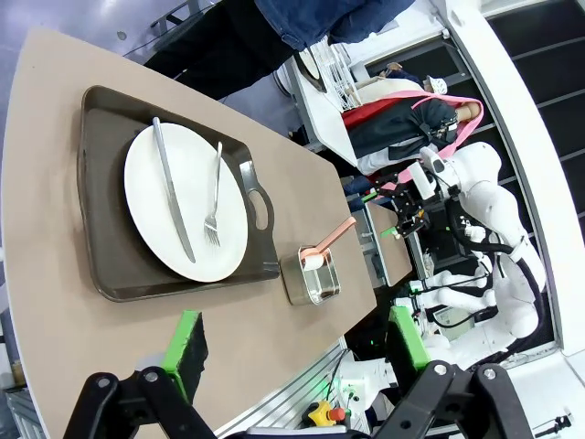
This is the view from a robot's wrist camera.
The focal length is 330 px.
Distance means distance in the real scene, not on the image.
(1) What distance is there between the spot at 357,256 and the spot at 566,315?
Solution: 13.3 ft
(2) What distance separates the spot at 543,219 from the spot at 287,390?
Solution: 13.5 ft
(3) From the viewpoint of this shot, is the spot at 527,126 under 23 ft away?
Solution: yes
